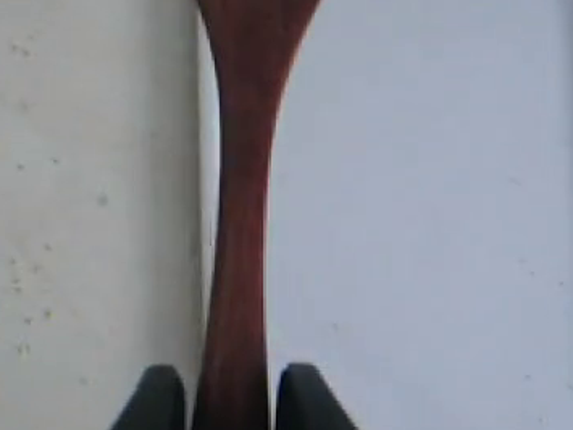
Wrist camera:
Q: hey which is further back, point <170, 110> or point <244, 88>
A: point <170, 110>
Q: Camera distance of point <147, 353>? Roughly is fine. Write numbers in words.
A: eleven inches
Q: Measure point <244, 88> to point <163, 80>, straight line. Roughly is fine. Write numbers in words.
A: eight inches
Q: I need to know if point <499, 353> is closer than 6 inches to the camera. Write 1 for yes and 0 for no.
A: 0
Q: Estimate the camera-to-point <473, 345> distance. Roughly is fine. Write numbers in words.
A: thirteen inches
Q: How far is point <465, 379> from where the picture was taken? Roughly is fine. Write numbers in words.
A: thirteen inches
